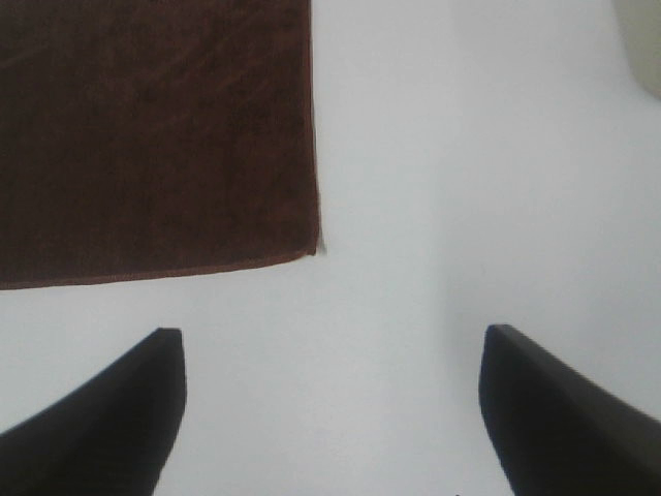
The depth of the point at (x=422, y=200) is 30.4 cm.
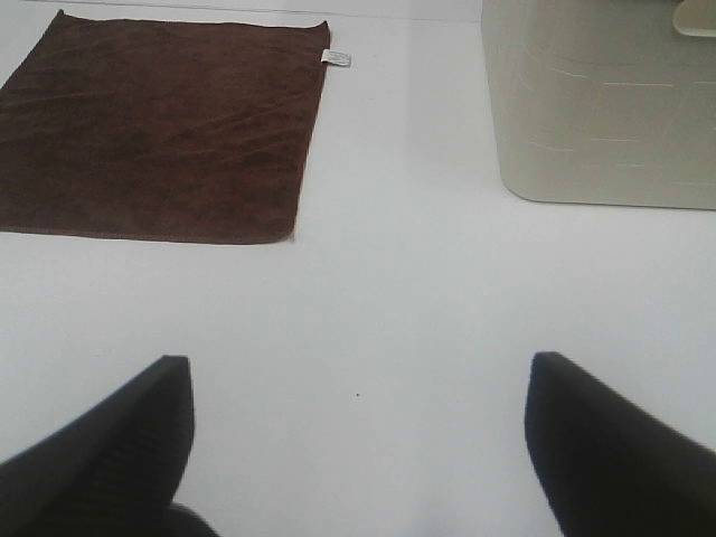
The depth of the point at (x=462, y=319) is 40.8 cm.
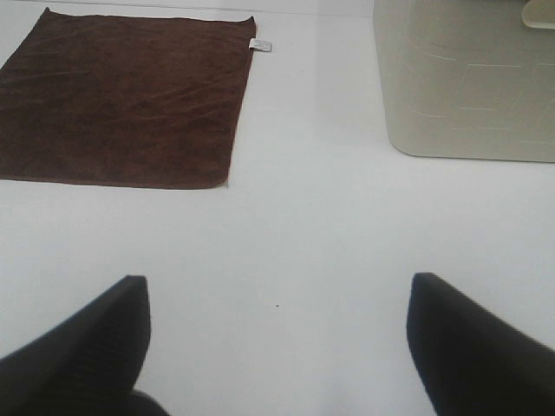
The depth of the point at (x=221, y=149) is 48.9 cm.
